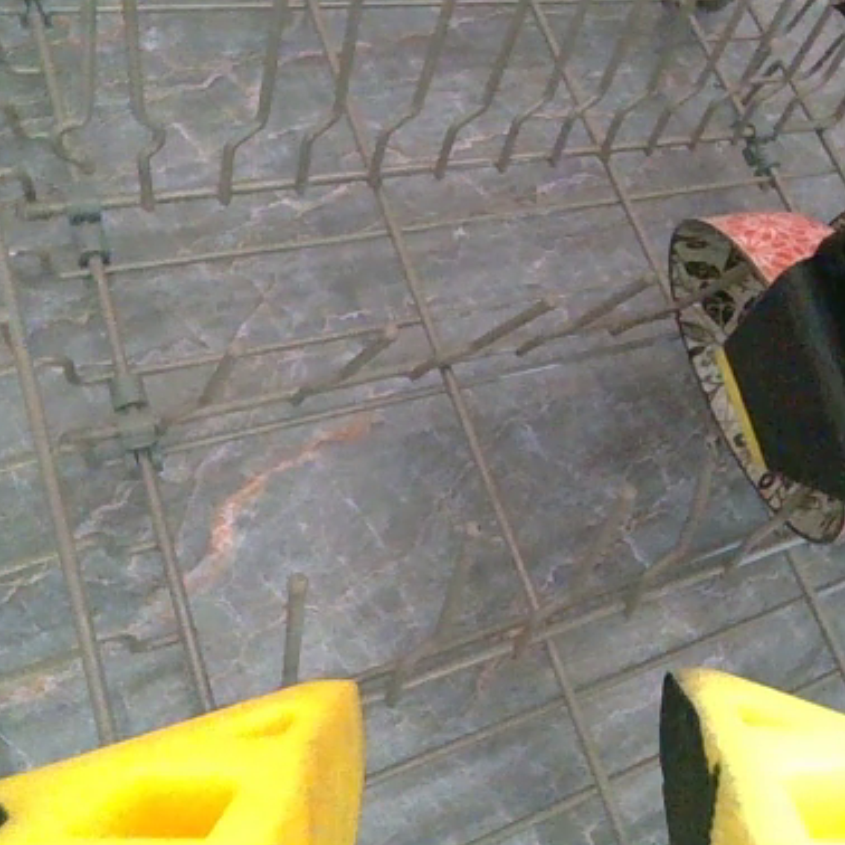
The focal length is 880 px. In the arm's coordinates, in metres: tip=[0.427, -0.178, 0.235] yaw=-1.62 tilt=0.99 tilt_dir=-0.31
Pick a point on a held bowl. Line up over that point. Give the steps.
Held bowl: at (723, 302)
Where the gripper would land: (269, 812)
Offset right in the picture ≈ 0.140 m
Offset up in the picture ≈ 0.174 m
Picture right, in the arm's axes = (cos(yaw), sin(yaw)) = (cos(-1.62), sin(-1.62)) = (-0.049, -0.999)
Picture up, in the arm's axes = (-sin(yaw), cos(yaw)) = (0.999, -0.049)
Move = offset right × picture right + offset up × picture up = 0.140 × (-0.049, -0.999) + 0.174 × (0.999, -0.049) = (0.167, -0.148) m
New position = tip + move = (0.427, -0.178) + (0.167, -0.148) = (0.594, -0.326) m
Distance to move = √(0.167² + (-0.148)²) = 0.223 m
Lined up before the move (within 0.02 m)? 0.223 ≥ 0.02, so no
